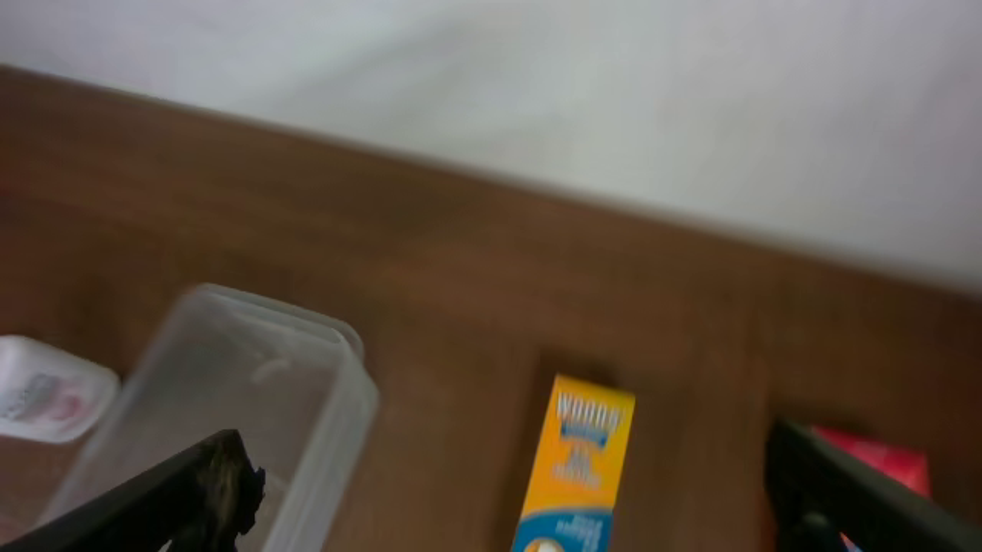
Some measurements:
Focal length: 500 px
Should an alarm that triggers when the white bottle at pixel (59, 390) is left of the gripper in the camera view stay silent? No
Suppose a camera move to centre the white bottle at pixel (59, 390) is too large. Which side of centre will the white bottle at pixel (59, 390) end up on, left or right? Right
